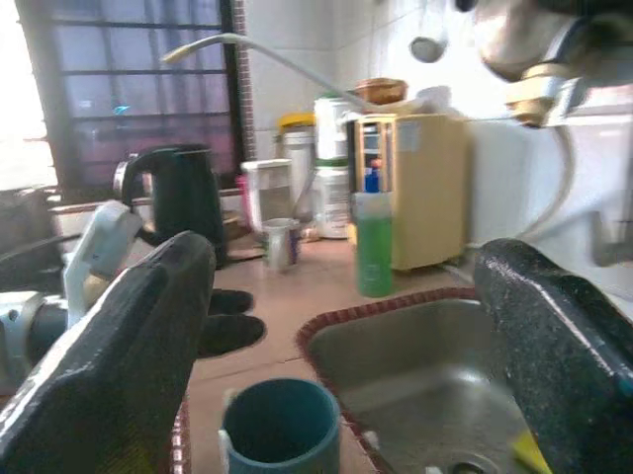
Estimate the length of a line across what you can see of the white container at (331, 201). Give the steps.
Physical size ≈ 17.7 cm
Edge pixels: (331, 167), (331, 238)
Apparent size = 238 - 167 = 71 px
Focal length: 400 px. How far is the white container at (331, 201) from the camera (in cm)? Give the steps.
Distance from the camera = focal length * physical size / apparent size = 400 * 17.7 / 71 = 99.7 cm
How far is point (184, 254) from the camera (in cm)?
8.6
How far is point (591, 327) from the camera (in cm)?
6.3
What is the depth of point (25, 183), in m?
1.130
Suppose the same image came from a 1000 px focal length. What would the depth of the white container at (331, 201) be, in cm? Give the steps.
Distance from the camera = focal length * physical size / apparent size = 1000 * 17.7 / 71 = 249.3 cm
